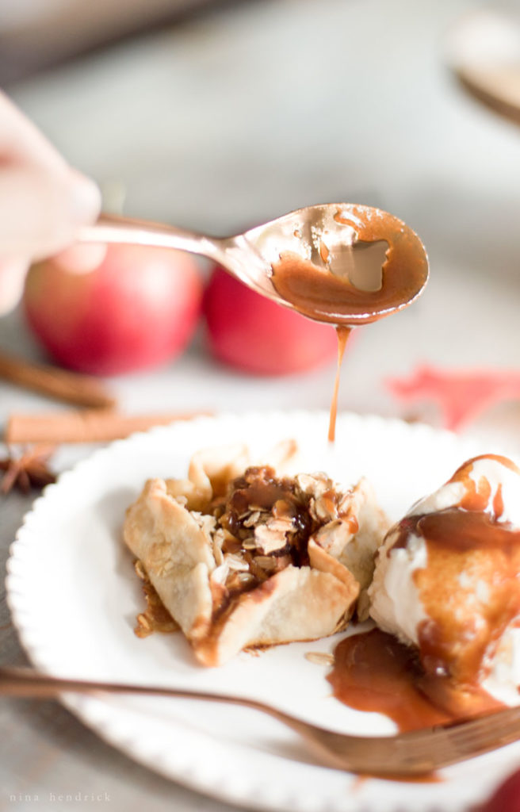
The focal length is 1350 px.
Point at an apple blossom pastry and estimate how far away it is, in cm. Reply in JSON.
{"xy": [255, 550], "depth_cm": 40.9}
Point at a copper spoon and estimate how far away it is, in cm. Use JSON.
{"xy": [298, 239], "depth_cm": 44.1}
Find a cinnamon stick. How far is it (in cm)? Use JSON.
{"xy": [83, 426], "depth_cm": 50.9}
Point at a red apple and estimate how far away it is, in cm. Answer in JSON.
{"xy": [114, 308], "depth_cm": 54.0}
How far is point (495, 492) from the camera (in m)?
0.399
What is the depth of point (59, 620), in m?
0.385
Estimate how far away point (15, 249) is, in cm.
39.3
